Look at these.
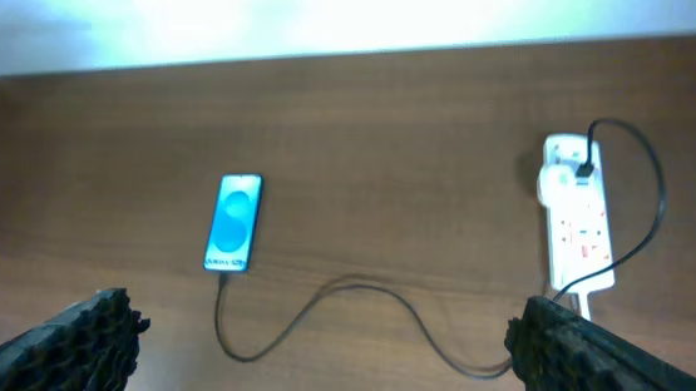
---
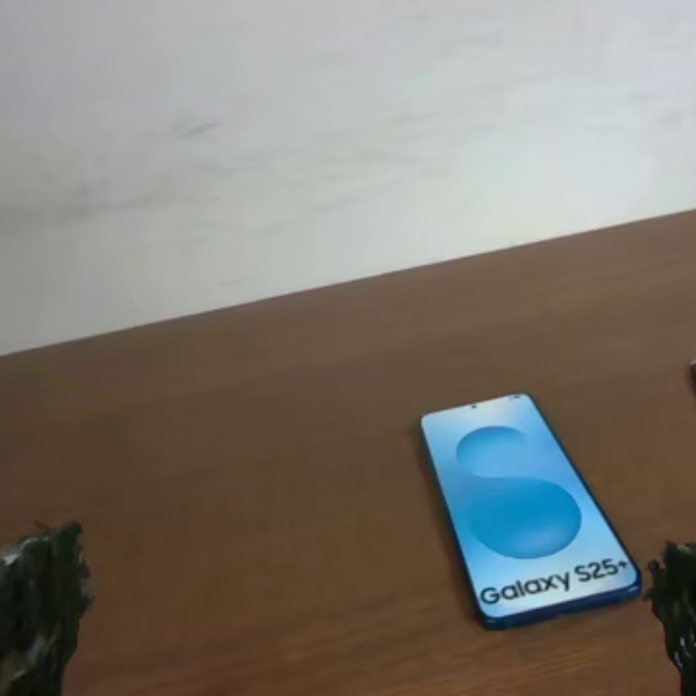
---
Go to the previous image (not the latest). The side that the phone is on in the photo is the left.
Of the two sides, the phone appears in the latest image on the right.
